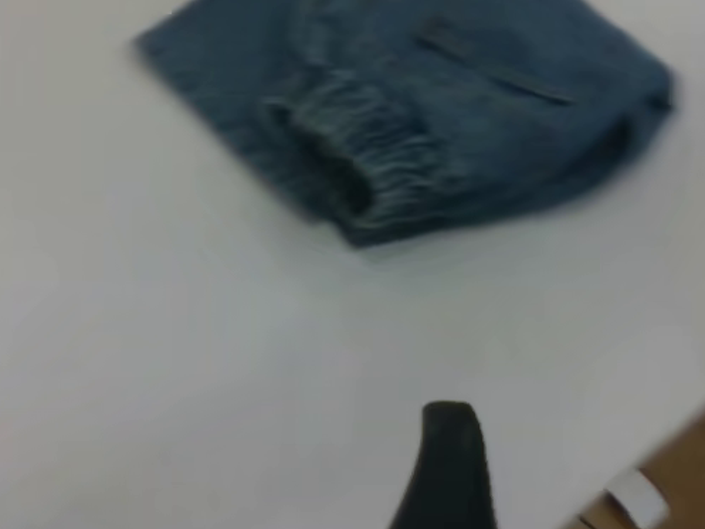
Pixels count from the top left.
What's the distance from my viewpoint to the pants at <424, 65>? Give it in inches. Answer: It's 19.5 inches away.
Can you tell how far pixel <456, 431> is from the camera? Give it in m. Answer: The depth is 0.116 meters.
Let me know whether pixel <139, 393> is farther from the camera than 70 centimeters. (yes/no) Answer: no
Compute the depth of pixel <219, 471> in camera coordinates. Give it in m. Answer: About 0.425 meters from the camera.
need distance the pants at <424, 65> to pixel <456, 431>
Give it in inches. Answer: Approximately 15.9 inches.
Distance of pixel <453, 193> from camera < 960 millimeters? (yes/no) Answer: yes
